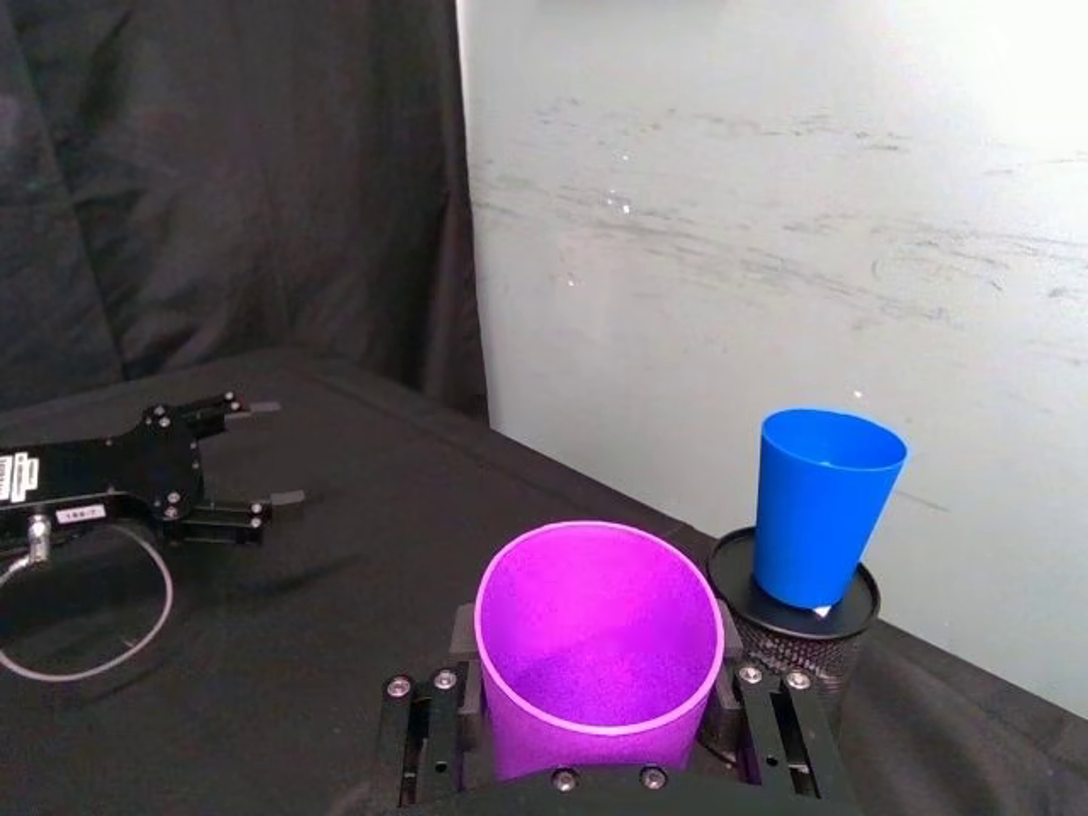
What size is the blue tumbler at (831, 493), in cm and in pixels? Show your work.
Physical size ≈ 9.3 cm
Endpoints: (824, 605), (836, 414)
Size in the image = √((836 - 824)² + (605 - 414)²) = 191 px
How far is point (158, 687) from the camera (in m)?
0.380
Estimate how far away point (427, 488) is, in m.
0.578
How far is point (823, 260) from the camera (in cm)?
66.9
